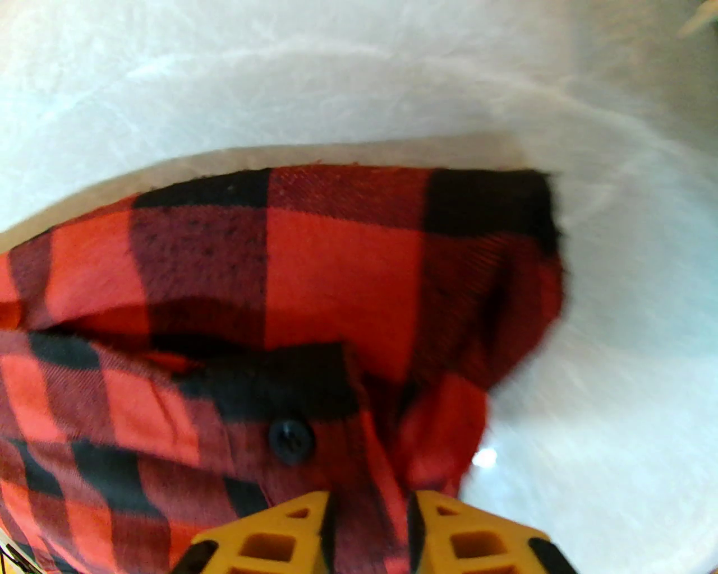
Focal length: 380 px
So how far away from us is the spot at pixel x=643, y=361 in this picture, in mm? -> About 92 mm from the camera.
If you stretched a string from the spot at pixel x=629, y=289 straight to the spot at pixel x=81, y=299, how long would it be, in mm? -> My estimate is 164 mm.
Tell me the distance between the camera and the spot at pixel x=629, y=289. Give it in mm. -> About 88 mm from the camera.
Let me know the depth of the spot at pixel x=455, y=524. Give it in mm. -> About 68 mm.
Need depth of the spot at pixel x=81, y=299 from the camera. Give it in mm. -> Maybe 90 mm.
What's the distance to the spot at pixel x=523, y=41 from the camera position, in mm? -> It's 76 mm away.
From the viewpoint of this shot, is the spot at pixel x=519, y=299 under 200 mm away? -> Yes.
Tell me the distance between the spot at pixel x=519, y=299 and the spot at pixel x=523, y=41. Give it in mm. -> About 73 mm apart.
